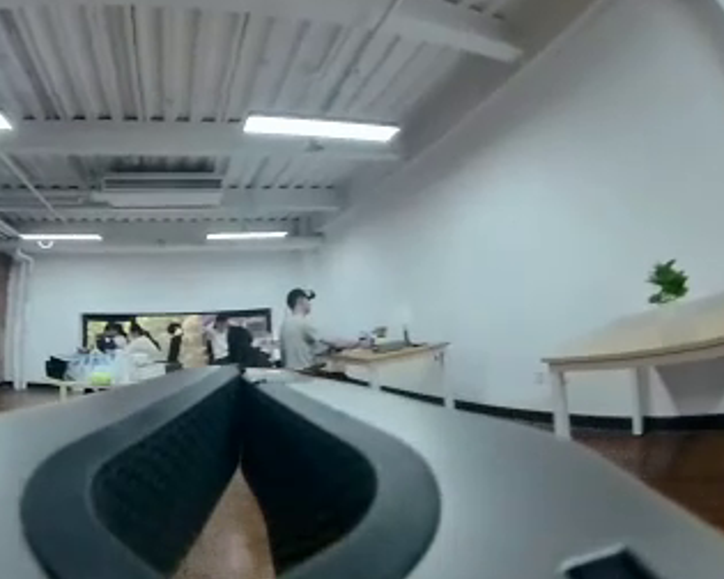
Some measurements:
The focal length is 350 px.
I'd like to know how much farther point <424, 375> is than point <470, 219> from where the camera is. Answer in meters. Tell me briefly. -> Something like 0.85 m.
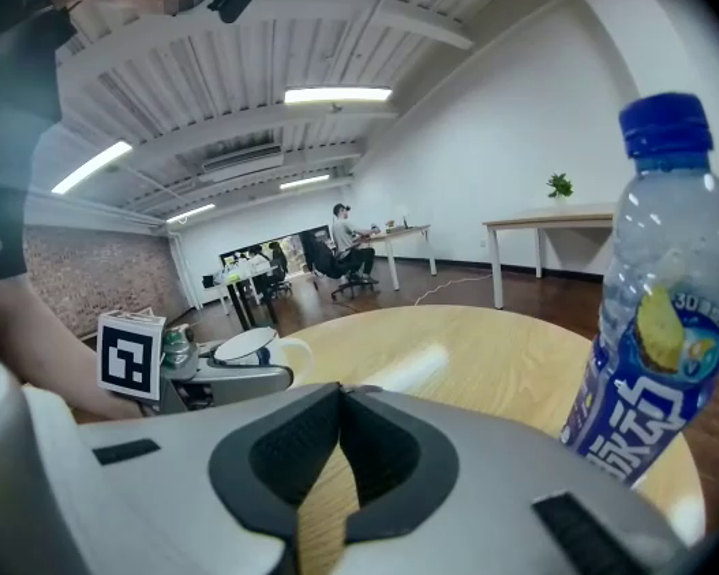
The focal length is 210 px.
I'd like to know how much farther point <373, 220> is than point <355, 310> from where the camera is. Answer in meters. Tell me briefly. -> Something like 2.50 m.
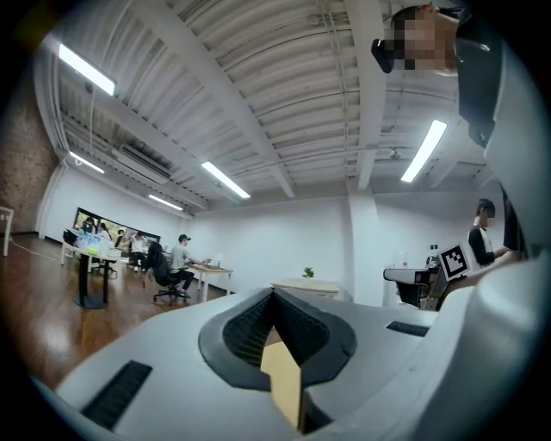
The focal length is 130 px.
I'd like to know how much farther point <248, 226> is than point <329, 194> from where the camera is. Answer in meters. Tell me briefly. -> Something like 0.72 m.
